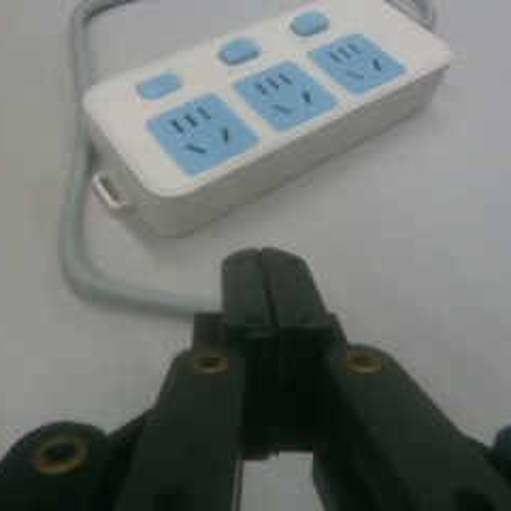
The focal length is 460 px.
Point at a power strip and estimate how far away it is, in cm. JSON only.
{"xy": [224, 118], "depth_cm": 18.8}
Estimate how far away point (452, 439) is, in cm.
5.6
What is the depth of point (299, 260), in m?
0.114
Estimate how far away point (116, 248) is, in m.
0.188
